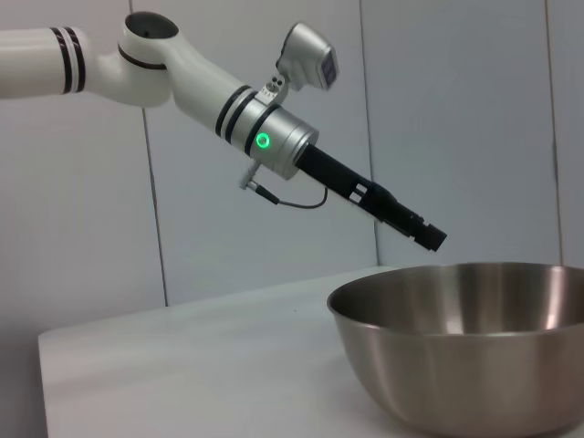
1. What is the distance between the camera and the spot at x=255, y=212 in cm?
92.0 cm
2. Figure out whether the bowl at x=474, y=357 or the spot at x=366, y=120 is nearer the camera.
The bowl at x=474, y=357
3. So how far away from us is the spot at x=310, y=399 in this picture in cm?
47.2 cm
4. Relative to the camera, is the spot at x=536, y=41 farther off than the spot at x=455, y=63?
No
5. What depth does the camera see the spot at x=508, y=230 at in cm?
76.4 cm
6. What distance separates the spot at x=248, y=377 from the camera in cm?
53.8 cm
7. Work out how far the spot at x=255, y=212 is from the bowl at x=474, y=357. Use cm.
63.0 cm
